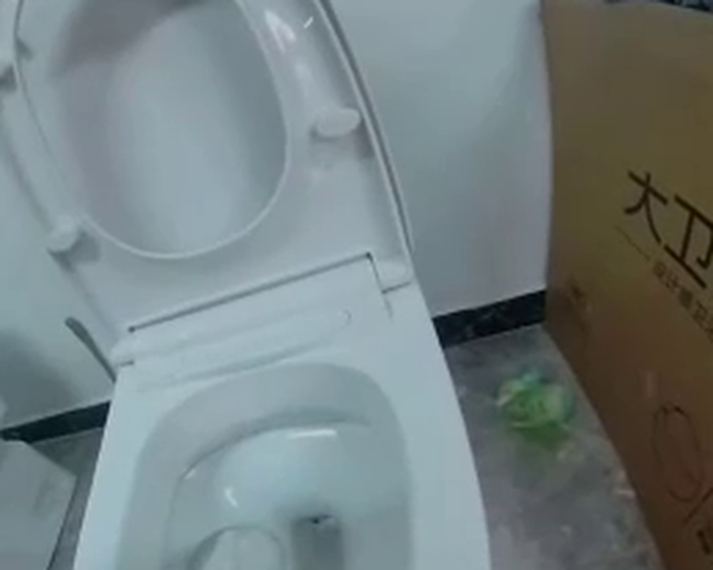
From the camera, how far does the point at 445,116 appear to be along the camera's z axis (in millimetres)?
697

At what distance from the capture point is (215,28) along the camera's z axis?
0.377 m

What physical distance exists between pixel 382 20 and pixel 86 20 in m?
0.407

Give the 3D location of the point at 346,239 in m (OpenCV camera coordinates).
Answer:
(-0.009, -0.047, 0.450)

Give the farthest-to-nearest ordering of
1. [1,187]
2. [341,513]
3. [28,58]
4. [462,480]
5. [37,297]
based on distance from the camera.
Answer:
[37,297] > [1,187] > [341,513] > [28,58] > [462,480]

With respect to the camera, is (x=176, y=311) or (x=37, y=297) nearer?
(x=176, y=311)

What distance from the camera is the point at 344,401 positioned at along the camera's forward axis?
17.25 inches

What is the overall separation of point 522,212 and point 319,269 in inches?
20.20

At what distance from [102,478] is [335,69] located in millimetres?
454

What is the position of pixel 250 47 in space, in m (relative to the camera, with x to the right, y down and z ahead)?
(-0.086, -0.230, 0.380)

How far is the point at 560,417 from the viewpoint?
751 mm

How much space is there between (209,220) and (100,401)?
736 mm

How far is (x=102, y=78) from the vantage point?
0.373 m

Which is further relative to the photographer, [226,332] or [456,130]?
[456,130]

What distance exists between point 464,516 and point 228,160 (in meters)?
0.396

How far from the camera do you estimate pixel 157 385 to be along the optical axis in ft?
1.377

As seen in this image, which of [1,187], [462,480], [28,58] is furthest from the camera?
[1,187]

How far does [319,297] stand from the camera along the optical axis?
0.447 meters

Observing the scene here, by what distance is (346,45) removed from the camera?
0.364 metres

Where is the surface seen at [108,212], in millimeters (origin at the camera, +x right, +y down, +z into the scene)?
(-260, -90, 401)

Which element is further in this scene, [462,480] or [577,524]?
[577,524]

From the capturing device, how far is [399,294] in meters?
0.456

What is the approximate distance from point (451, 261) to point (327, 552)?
0.571 meters
